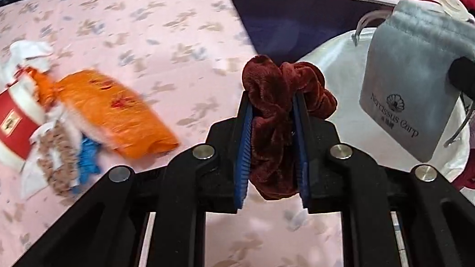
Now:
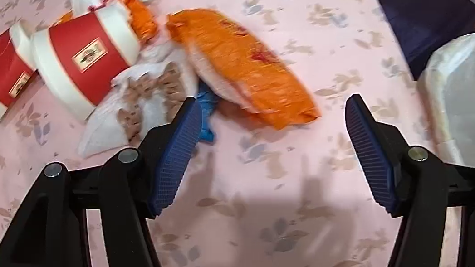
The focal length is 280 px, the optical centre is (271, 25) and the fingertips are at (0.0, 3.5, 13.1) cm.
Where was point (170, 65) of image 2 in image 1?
[56, 122]
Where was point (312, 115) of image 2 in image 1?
[169, 143]
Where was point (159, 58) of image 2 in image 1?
[58, 116]
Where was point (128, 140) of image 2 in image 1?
[47, 181]
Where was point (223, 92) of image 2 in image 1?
[94, 136]
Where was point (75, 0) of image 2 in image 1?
out of view
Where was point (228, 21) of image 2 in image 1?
[98, 79]
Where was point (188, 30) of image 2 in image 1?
[66, 92]
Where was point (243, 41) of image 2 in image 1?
[107, 93]
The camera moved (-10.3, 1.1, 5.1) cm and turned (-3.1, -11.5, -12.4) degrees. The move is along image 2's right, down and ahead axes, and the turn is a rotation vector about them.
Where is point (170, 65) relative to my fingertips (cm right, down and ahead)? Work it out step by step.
Match in image 1: (56, 122)
Lens distortion: too large to triangulate
Estimated depth ≈ 18.5 cm
Right of the camera ≈ -7.1 cm
Down from the camera ≈ 2.8 cm
Offset = (right, down, depth) − fingertips = (-7.1, 2.8, 18.5) − (0.0, 3.5, 13.1) = (-7.1, -0.7, 5.4) cm
Is that point where the fingertips would close? no
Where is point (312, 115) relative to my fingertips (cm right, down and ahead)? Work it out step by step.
Match in image 1: (169, 143)
Lens distortion: too large to triangulate
Estimated depth ≈ 21.2 cm
Right of the camera ≈ 3.3 cm
Down from the camera ≈ 7.1 cm
Offset = (right, down, depth) − fingertips = (3.3, 7.1, 21.2) − (0.0, 3.5, 13.1) = (3.3, 3.6, 8.1) cm
Is that point where the fingertips would close? no
